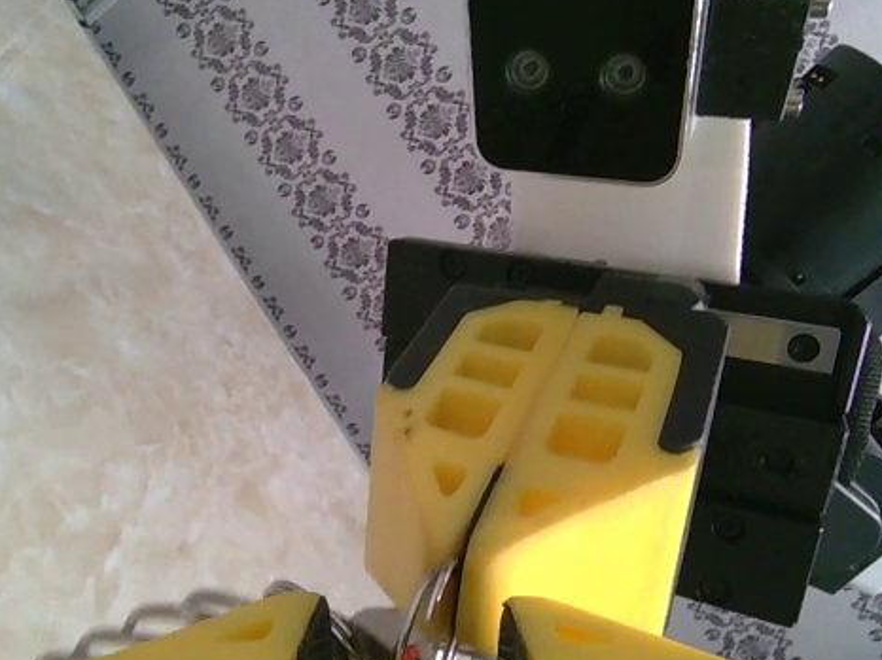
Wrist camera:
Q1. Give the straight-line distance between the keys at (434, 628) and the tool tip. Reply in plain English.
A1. Around 0.6cm to the keys at (434, 628).

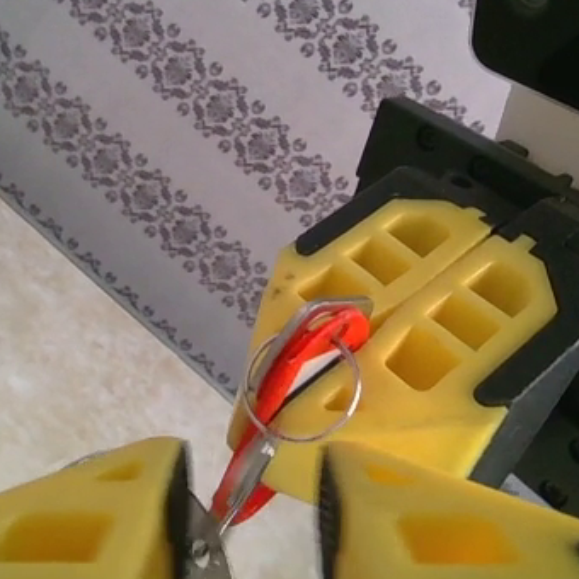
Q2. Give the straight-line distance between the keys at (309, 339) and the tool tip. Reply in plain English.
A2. Around 2.3cm to the keys at (309, 339).

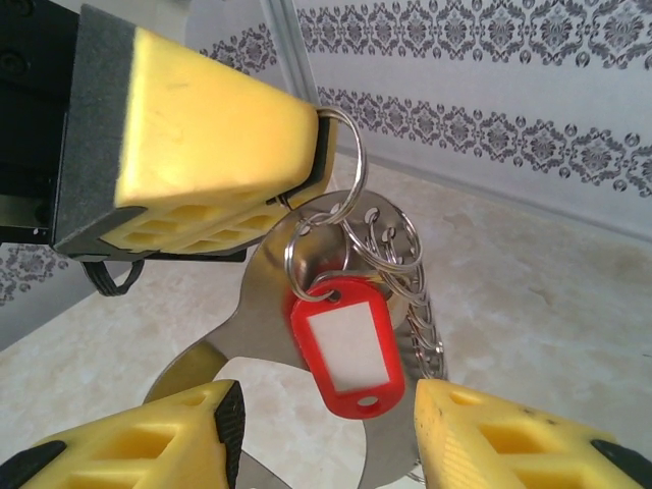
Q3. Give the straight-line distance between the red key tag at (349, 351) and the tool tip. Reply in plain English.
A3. Around 1.2cm to the red key tag at (349, 351).

